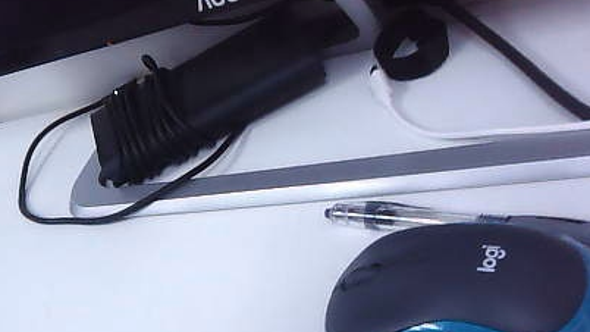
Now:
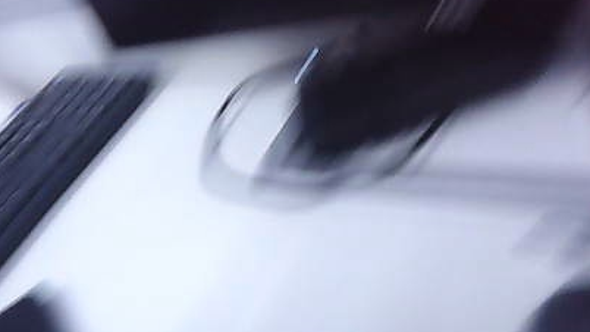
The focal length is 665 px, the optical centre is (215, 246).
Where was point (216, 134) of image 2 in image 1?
[32, 170]
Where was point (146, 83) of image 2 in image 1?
out of view
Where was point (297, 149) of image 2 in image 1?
[106, 173]
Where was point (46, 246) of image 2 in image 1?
out of view
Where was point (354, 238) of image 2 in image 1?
[163, 253]
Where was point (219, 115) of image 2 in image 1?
[30, 155]
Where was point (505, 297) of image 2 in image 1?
[307, 285]
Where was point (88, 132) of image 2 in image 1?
out of view
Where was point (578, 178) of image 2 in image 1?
[368, 156]
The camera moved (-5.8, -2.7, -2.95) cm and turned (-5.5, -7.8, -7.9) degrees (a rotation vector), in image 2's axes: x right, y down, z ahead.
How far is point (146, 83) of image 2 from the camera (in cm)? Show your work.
In image 1: out of view, so can't triangulate
Estimated depth ≈ 61.8 cm
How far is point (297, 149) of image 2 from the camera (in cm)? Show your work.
In image 1: (106, 173)
Lens distortion: small
Corrected for the turn = (106, 173) rotated by (5.5, 7.8, 7.9) degrees = (212, 101)
Parallax in x = 212 - 297 = -85 px
Pixels from centre = 212 - 215 = -3 px
Depth = (focal length × move right - pixels from centre × move ahead) / parallax = (665 × (-5.8) - (-3) × (-2.95)) / (-85) = (-3857 - 8.85) / (-85) = -3865.85 / (-85) = 45.5 cm
